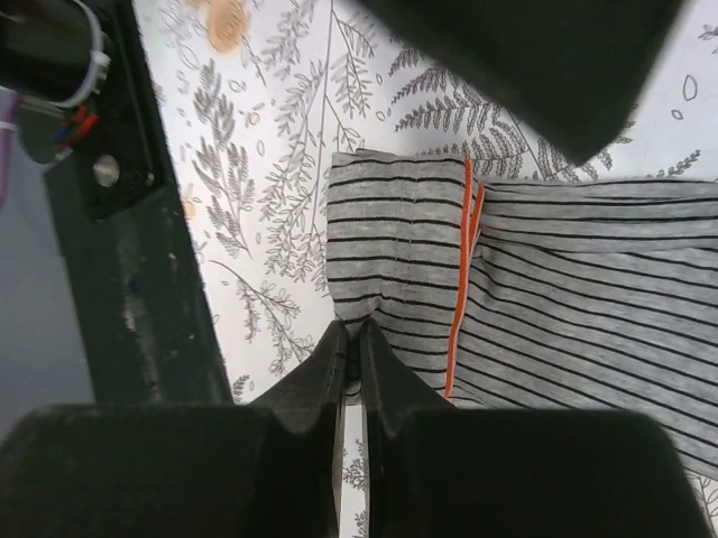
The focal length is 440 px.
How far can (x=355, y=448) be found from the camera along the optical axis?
21.2 centimetres

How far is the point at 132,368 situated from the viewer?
11.06 inches

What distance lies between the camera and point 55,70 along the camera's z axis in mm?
252

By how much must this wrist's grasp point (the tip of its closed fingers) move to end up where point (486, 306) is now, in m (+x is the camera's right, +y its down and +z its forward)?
(0.053, -0.006, 0.028)

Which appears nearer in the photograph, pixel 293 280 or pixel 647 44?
pixel 647 44

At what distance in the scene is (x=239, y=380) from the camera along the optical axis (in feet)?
0.79

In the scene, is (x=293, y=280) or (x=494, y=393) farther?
(x=293, y=280)

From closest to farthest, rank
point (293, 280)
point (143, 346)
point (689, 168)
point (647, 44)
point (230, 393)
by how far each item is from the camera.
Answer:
point (647, 44) < point (689, 168) < point (293, 280) < point (230, 393) < point (143, 346)

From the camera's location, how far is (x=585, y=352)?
16.2cm

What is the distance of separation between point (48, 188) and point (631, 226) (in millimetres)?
364

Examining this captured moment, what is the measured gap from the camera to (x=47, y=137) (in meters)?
0.32

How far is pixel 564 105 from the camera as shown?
0.262 feet

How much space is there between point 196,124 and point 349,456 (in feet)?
0.65

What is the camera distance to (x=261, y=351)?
23.5 cm

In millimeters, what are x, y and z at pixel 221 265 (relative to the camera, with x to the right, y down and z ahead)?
(-77, -5, 246)

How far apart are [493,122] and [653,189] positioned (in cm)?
6.4

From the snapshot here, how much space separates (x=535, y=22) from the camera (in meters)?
0.07

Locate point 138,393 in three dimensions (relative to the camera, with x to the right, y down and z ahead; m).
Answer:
(-0.141, 0.077, 0.279)

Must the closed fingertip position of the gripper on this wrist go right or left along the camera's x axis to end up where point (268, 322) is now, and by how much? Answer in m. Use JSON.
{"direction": "left", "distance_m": 0.046}

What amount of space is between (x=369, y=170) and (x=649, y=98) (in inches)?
4.17

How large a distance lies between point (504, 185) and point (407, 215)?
59mm

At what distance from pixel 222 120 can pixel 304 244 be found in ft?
0.29

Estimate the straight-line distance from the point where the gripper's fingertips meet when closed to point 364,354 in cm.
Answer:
3.7

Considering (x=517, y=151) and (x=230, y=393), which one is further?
(x=230, y=393)

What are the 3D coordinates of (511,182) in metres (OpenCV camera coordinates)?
(0.061, -0.037, 0.177)

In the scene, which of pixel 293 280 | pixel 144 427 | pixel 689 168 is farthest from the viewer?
pixel 293 280

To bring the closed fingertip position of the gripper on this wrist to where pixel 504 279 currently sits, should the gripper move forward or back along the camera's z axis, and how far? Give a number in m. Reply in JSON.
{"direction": "forward", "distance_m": 0.026}
